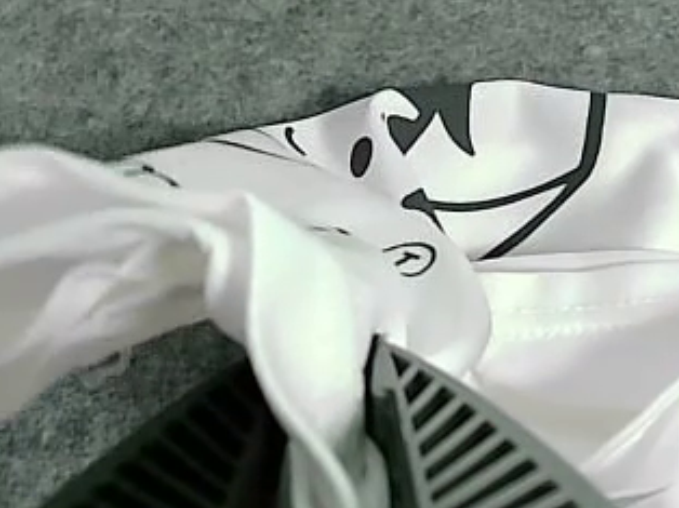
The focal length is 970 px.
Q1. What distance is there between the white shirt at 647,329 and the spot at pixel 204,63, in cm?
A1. 14.8 cm

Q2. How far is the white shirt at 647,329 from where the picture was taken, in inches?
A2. 9.3 in

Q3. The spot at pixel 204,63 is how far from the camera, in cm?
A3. 29.2 cm

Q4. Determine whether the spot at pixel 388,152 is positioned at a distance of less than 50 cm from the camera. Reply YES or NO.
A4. YES

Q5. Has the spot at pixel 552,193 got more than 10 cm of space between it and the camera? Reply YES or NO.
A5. YES

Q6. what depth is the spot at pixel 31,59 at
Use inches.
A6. 11.6 in

